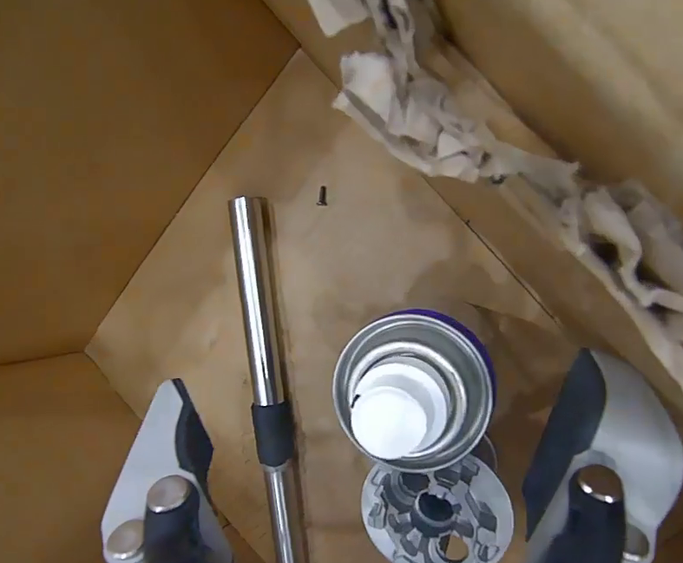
Q: Tell me if the shiny metal rod at (264, 389) is farther away than the purple spray can at (415, 389). Yes or no?
A: Yes.
Q: Tell me if the grey spoked disc at (436, 523) is farther away than point (213, 502). Yes or no?
A: No.
Q: Tell me if point (79, 250) is farther away than point (455, 239). Yes or no?
A: Yes.
Q: Tell me if the small black screw at (322, 193) is farther away than point (485, 550). Yes or no?
A: Yes.
Q: Tell me if point (147, 68) is farther away than point (305, 505). Yes or no?
A: No.
Q: Depth estimate for point (49, 276), please. Tell me briefly.
A: The estimated depth of point (49, 276) from the camera is 22.3 cm.
